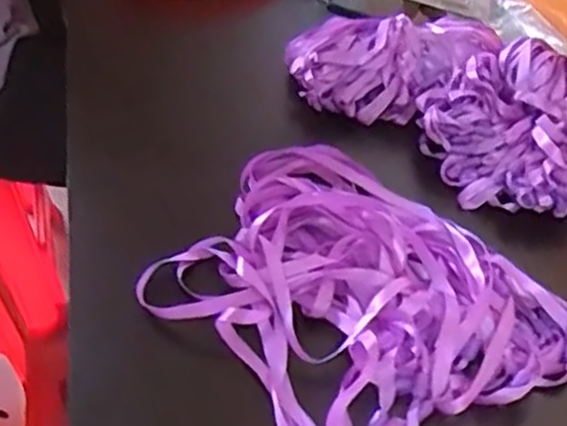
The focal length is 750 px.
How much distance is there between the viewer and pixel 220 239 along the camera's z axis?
1.804ft

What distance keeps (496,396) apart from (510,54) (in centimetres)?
32.0

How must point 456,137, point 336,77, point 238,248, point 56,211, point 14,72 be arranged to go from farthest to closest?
point 56,211 > point 14,72 > point 336,77 > point 456,137 > point 238,248

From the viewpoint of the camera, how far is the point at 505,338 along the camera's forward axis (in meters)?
0.475

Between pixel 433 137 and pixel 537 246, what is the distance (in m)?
0.123

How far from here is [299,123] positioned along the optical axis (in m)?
0.737

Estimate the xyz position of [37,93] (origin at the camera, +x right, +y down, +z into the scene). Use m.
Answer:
(-0.374, -0.182, 1.134)

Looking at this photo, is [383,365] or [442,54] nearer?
[383,365]

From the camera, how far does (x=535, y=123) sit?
602mm

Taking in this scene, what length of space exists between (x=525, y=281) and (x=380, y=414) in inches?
5.91

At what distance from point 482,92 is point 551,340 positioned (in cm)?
23.7

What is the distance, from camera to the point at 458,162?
61.8 cm

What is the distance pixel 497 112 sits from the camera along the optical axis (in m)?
0.624

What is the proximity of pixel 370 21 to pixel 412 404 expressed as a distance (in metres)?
0.390

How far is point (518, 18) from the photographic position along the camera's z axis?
0.819 metres

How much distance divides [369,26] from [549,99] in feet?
0.618

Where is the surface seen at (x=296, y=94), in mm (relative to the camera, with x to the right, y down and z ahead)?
(13, -117, 737)

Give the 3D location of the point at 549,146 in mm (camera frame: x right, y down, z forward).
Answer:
(212, -53, 591)

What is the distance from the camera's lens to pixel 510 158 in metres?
0.601

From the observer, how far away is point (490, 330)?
1.561ft

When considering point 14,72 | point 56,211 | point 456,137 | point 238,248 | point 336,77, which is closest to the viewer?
point 238,248

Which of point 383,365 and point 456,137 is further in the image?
point 456,137

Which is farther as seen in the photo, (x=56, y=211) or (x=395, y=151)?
(x=56, y=211)
